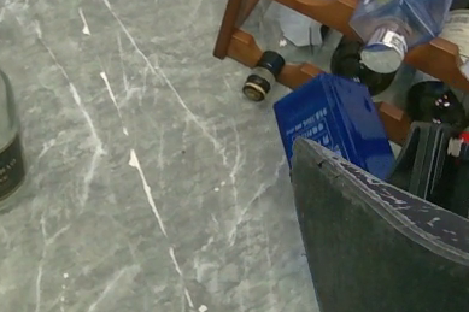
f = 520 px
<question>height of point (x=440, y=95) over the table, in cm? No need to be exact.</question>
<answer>6 centimeters</answer>
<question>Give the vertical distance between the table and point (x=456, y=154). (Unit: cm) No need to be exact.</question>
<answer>25 centimeters</answer>
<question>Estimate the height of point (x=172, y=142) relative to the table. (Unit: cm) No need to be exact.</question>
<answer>0 centimeters</answer>
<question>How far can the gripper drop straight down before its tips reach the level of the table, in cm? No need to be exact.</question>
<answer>36 centimeters</answer>
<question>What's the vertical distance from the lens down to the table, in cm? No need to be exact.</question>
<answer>49 centimeters</answer>
